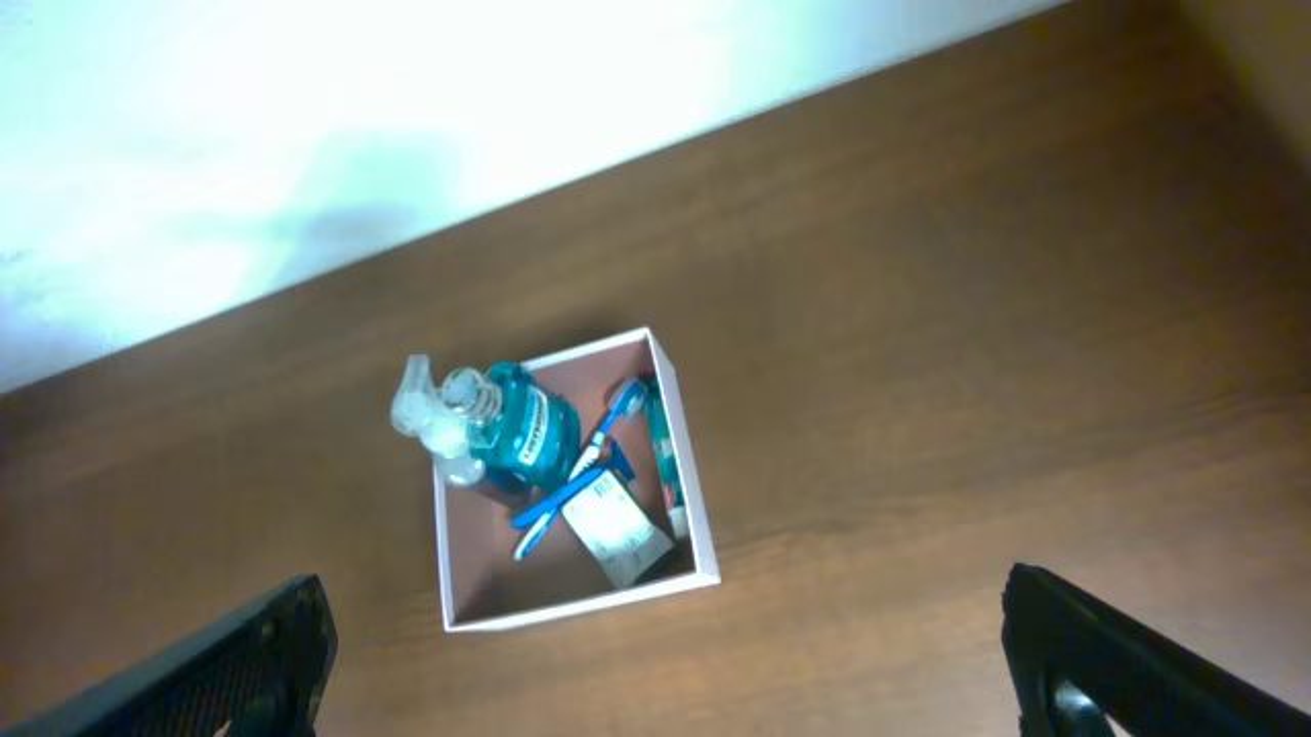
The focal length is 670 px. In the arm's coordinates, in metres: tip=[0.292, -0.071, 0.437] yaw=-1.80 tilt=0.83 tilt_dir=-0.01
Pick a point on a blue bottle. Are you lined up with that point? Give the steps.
Blue bottle: at (521, 418)
Spot straight below the gripper: (789, 627)
Error right in the image ≈ -0.178 m
Error up in the image ≈ 0.142 m
Image right, in the arm's axes = (cos(yaw), sin(yaw)) = (cos(-1.80), sin(-1.80)) = (-0.227, -0.974)
Image up, in the arm's axes = (-sin(yaw), cos(yaw)) = (0.974, -0.227)
Move = error right × image right + error up × image up = -0.178 × (-0.227, -0.974) + 0.142 × (0.974, -0.227) = (0.179, 0.141) m
New position = tip + move = (0.292, -0.071) + (0.179, 0.141) = (0.471, 0.070) m
Distance to move = √(0.179² + 0.141²) = 0.228 m
Lined up (within 0.02 m)? 0.228 ≥ 0.02, so no
